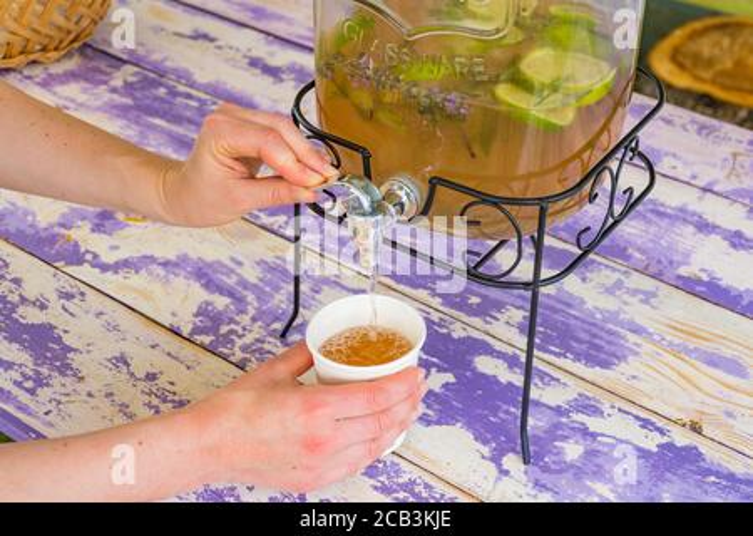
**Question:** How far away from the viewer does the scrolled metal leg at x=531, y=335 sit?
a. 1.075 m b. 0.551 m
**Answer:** a

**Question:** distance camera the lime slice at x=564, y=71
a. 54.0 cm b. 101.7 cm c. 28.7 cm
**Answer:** b

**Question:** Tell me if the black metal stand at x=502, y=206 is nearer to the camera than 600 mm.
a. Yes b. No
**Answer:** b

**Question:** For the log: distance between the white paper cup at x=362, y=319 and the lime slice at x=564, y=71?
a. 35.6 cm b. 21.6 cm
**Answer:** b

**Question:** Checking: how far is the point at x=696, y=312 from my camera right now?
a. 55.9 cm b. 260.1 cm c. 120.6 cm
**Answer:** c

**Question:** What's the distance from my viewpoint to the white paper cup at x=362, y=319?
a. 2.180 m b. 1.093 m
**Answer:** b

